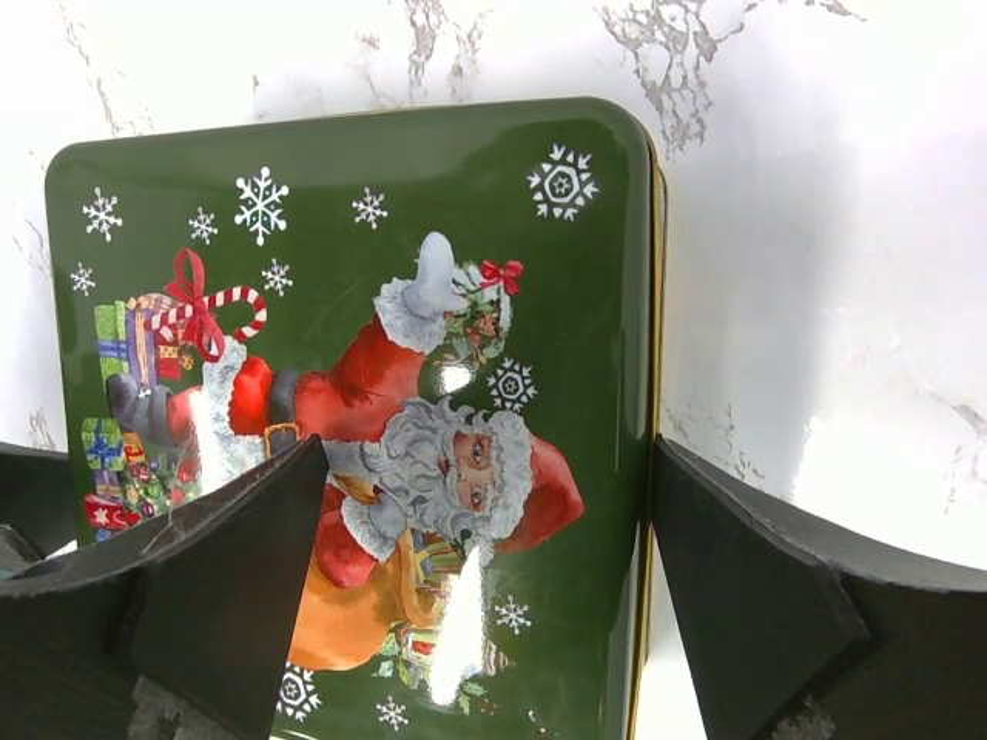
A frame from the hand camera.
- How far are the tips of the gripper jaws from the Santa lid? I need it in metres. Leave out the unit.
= 0.023
